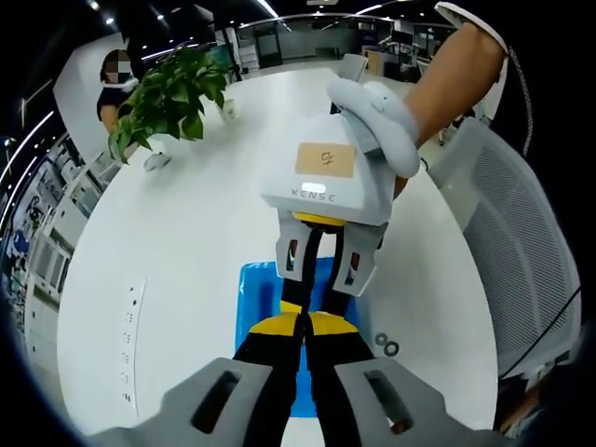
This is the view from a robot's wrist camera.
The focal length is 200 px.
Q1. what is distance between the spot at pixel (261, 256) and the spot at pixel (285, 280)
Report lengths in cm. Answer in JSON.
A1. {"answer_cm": 12.5}

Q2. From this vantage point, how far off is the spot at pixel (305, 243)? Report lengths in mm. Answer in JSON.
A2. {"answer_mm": 153}

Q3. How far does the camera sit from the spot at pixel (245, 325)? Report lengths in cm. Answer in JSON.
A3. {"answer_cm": 18.1}

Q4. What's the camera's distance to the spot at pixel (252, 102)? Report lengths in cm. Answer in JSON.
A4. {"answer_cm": 73.4}

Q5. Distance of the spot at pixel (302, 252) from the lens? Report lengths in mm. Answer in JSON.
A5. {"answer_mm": 155}

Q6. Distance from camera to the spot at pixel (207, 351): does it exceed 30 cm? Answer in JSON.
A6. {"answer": false}

